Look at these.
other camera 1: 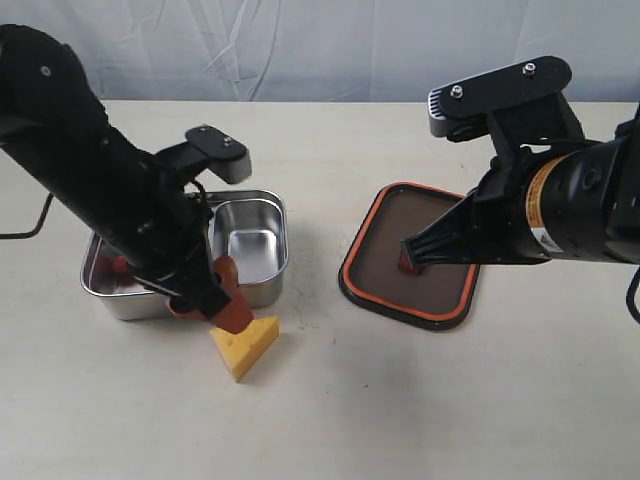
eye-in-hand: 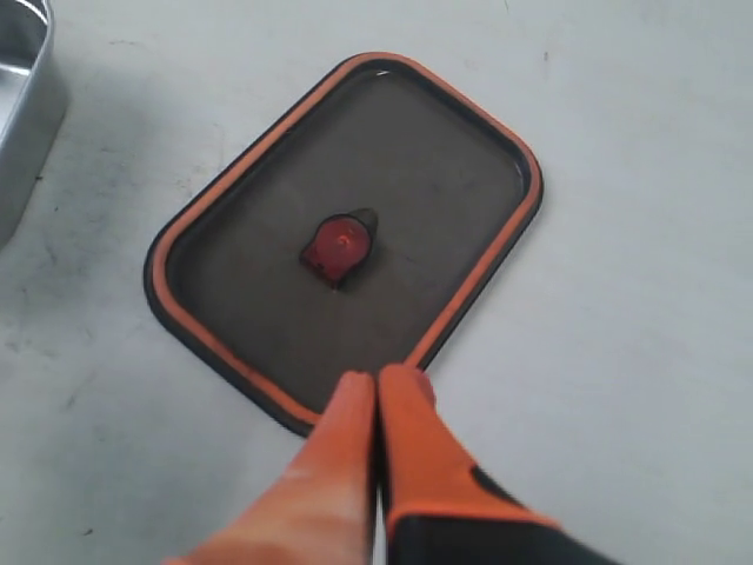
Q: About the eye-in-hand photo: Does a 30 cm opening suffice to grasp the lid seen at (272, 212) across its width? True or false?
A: true
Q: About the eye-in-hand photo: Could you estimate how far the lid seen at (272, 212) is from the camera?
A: 33.7 cm
